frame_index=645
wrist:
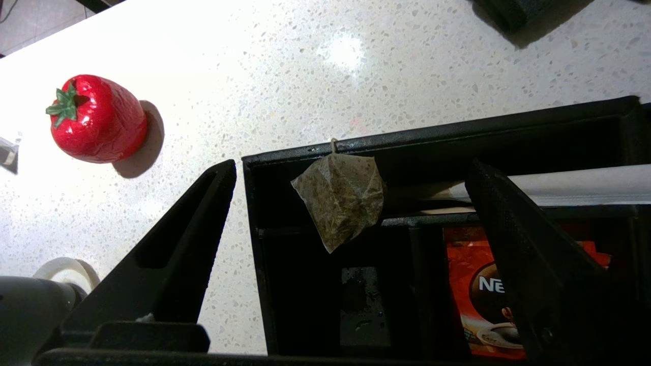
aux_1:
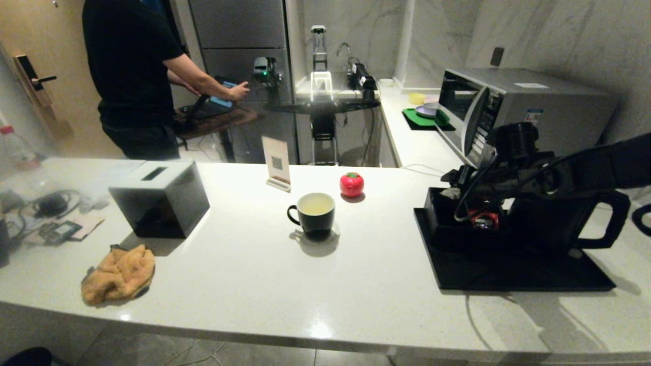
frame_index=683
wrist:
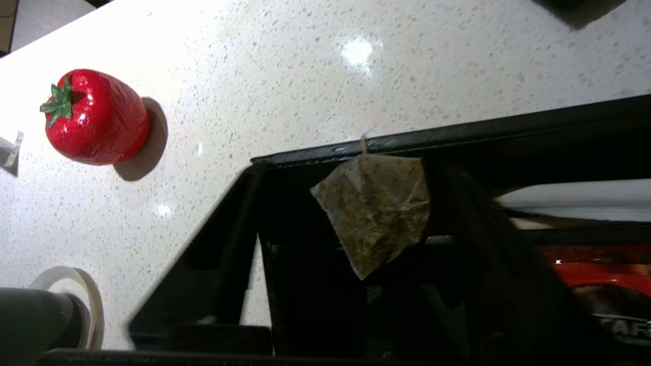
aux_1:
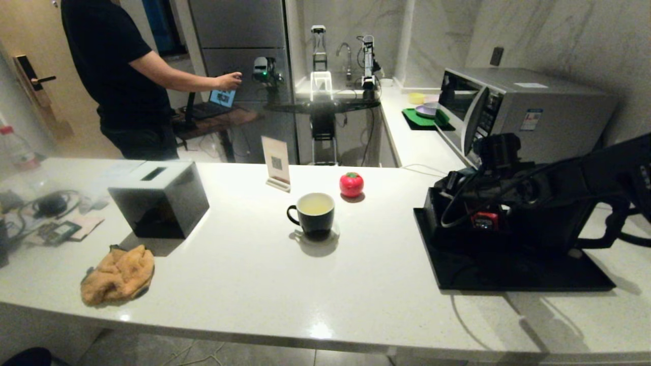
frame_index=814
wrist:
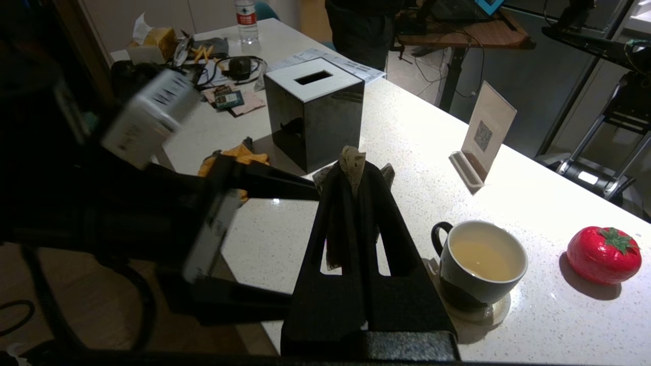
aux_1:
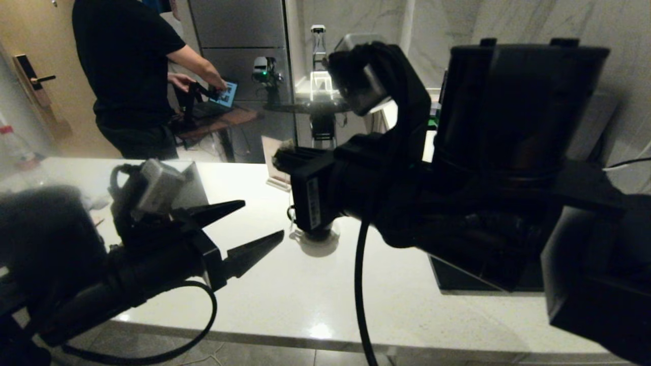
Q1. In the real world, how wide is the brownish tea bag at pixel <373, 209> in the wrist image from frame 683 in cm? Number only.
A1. 3.9

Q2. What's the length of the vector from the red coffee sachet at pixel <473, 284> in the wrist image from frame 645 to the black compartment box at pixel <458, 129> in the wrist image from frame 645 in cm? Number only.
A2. 8.0

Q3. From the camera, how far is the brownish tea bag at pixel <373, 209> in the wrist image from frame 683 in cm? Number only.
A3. 11.2

